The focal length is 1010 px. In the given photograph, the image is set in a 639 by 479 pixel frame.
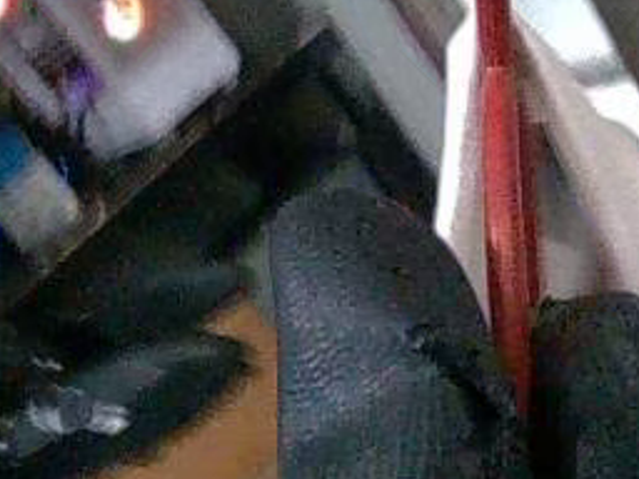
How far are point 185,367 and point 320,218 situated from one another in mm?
204

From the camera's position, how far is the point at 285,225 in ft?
0.302

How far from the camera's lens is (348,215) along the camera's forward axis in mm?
89

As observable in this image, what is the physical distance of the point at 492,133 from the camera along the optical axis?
0.312 ft

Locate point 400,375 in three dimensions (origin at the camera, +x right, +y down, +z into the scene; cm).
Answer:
(0.6, 0.9, 6.9)

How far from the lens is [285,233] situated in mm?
91

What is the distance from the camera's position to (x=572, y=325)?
0.277ft

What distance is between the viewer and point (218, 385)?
0.945ft

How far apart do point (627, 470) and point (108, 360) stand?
9.79 inches

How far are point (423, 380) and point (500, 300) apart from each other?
22mm

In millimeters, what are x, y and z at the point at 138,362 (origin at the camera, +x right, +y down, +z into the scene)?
(-51, 35, 292)

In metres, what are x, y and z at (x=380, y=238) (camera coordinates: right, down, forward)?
(0.005, 0.000, 0.087)

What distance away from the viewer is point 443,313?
0.076 metres

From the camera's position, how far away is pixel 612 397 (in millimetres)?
73

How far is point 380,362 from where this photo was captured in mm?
71
